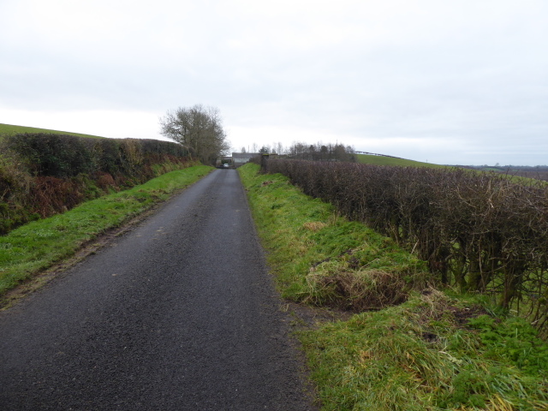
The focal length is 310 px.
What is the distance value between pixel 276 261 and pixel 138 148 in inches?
690

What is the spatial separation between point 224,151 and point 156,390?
6846cm

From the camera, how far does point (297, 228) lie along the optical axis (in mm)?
8562

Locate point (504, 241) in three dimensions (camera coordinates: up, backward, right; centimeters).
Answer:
(-42, -357, 266)

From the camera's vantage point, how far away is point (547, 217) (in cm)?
303

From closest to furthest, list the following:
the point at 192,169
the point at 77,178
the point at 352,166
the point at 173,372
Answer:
the point at 173,372 < the point at 352,166 < the point at 77,178 < the point at 192,169

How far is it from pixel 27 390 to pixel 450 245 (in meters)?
5.26

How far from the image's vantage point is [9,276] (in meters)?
5.23

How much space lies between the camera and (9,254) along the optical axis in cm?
609

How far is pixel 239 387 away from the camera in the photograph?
9.99 feet

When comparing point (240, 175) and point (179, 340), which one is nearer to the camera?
point (179, 340)

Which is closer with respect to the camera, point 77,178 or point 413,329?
point 413,329

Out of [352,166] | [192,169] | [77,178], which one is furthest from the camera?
[192,169]

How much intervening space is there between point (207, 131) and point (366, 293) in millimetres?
56263

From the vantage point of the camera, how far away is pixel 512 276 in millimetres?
3643

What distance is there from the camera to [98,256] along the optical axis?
6785 mm

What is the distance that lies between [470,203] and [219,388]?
3641 millimetres

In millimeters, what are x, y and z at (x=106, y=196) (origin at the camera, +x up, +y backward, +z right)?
(384, -13242, -7142)

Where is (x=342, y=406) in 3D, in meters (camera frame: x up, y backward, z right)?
(-1.83, -2.83, 0.63)

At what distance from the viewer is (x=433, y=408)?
2.52m

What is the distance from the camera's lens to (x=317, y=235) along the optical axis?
298 inches

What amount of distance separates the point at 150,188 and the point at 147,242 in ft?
30.7
